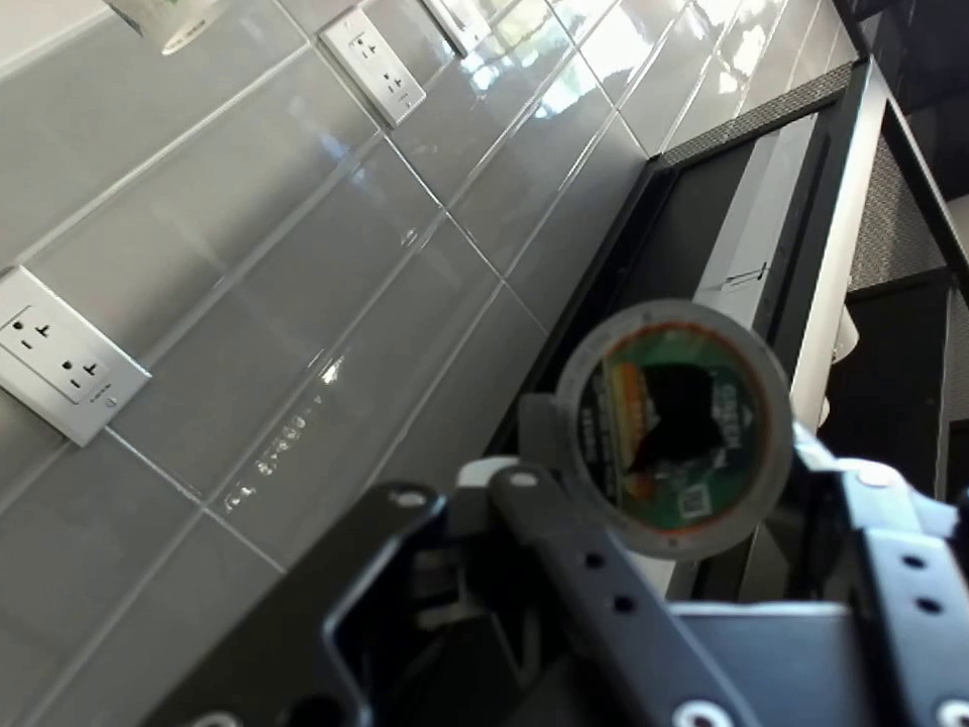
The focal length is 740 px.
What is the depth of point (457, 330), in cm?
71.8
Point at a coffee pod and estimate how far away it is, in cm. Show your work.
Location: (681, 514)
Edges: (579, 344), (771, 508)
Size in pixels = sqrt((771 - 579)**2 + (508 - 344)**2) = 253 px
Real size ~ 4.8 cm
Depth = focal length * real size / size in pixels = 740 * 4.8 / 253 = 14.0 cm
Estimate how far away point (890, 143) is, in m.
0.836
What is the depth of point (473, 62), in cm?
79.2
